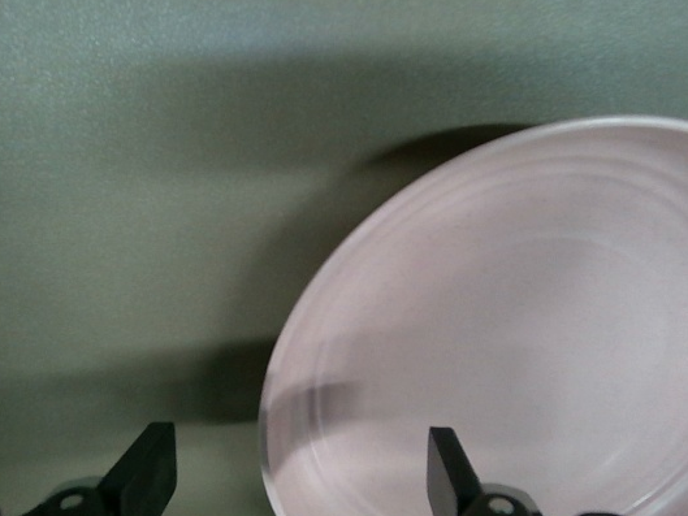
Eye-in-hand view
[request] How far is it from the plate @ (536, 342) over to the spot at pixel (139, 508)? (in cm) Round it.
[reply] As the crow flies, the plate @ (536, 342) to the spot at pixel (139, 508) is 14 cm.
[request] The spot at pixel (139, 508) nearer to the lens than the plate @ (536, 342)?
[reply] yes
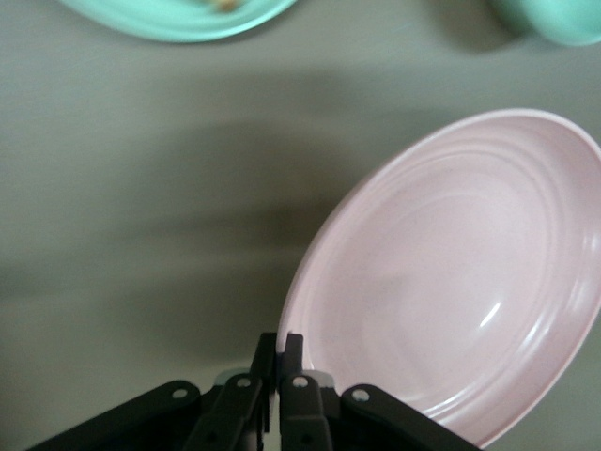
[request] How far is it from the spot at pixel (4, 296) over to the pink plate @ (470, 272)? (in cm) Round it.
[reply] As the crow flies, the spot at pixel (4, 296) to the pink plate @ (470, 272) is 30 cm.
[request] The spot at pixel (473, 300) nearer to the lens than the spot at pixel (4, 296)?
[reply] yes
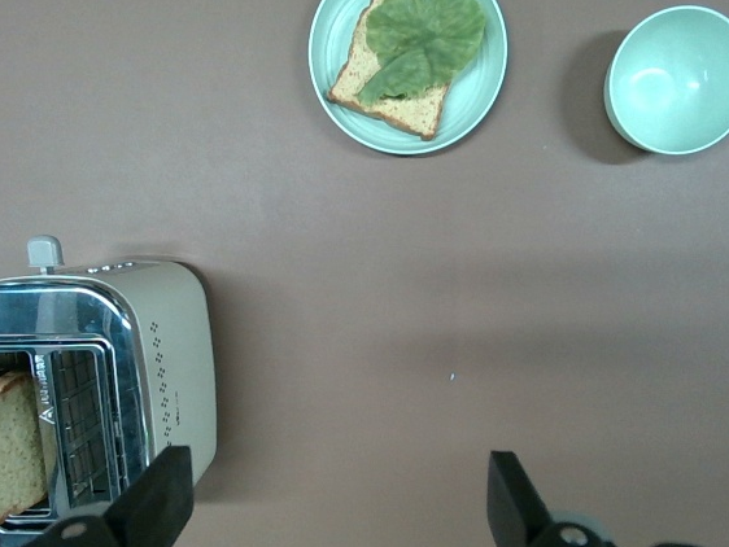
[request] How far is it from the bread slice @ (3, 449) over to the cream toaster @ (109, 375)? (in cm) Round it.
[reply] As the crow flies, the bread slice @ (3, 449) to the cream toaster @ (109, 375) is 9 cm.
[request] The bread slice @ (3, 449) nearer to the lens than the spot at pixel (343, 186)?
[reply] yes
